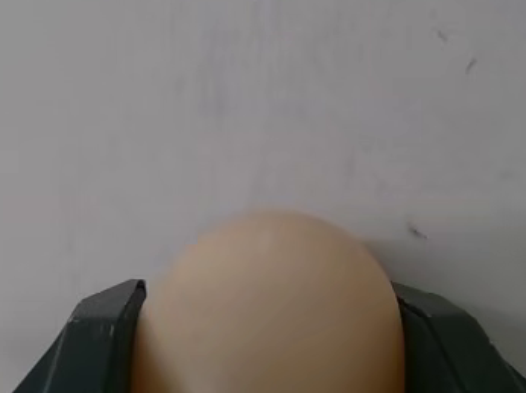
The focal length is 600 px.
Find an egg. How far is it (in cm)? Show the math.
Position in the image: (263, 378)
Edges: (133, 386), (403, 386)
Span in pixels = 403 - 133 = 270 px
True span ≈ 3.6 cm
Distance from the camera = focal length * true span / span in pixels = 600 * 3.6 / 270 = 8.0 cm
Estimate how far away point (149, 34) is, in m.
0.140
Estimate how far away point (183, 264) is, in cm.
8.6
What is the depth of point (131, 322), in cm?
8.4
